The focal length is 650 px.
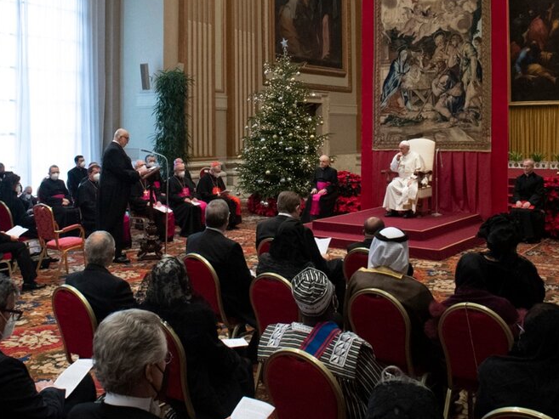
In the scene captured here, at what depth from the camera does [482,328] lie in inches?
130

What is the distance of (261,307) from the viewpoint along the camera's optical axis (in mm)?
4042

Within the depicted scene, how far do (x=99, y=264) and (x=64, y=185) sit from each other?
753 centimetres

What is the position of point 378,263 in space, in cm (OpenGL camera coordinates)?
(57, -31, -384)

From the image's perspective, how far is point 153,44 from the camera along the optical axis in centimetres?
1355

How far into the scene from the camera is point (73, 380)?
2536 mm

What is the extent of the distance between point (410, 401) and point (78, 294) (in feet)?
7.75

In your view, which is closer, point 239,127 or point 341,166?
point 239,127

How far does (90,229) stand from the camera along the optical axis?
985 centimetres

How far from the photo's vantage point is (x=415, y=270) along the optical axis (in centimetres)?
811

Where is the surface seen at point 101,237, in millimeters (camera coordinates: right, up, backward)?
(-1077, -171, -3871)

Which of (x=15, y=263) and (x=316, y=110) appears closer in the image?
(x=15, y=263)

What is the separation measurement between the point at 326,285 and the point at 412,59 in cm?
983

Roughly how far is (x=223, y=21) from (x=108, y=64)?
271 cm

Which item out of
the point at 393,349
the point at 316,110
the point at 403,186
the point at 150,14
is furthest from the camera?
the point at 316,110

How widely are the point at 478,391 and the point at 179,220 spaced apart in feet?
28.8

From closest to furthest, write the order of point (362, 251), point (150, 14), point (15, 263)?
point (362, 251) < point (15, 263) < point (150, 14)

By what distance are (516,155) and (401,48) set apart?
6.95 metres

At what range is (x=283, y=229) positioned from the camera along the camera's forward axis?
4399 mm

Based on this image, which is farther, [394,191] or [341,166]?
[341,166]

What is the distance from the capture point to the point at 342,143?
18.5 meters

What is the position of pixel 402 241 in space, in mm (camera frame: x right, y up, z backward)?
(704, -184, -3802)

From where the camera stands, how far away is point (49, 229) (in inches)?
284
